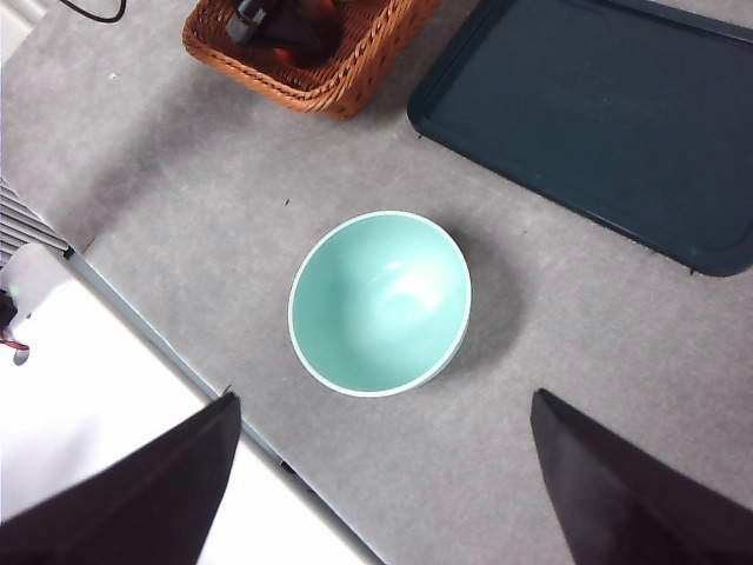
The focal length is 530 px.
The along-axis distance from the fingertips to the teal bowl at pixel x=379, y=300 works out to 243 millimetres.
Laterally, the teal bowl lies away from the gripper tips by 5 millimetres left.
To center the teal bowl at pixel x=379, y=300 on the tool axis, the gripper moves 5 millimetres left and 78 millimetres down.
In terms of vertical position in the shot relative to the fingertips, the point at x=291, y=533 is further down.
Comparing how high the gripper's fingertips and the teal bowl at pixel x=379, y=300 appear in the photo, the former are lower.
